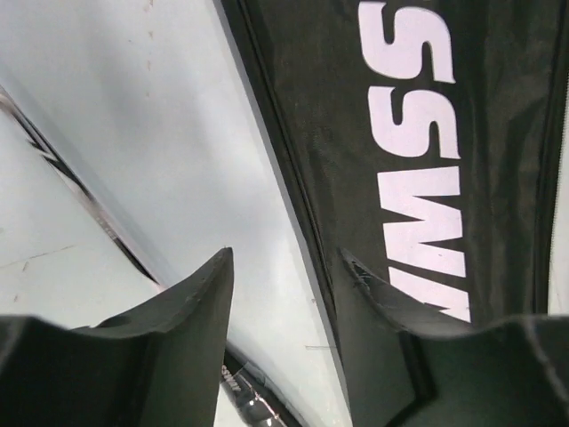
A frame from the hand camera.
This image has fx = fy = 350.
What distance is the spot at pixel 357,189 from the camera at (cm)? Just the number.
19.4
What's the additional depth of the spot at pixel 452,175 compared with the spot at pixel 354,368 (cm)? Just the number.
9.2
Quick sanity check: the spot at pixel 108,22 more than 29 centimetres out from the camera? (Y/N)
N
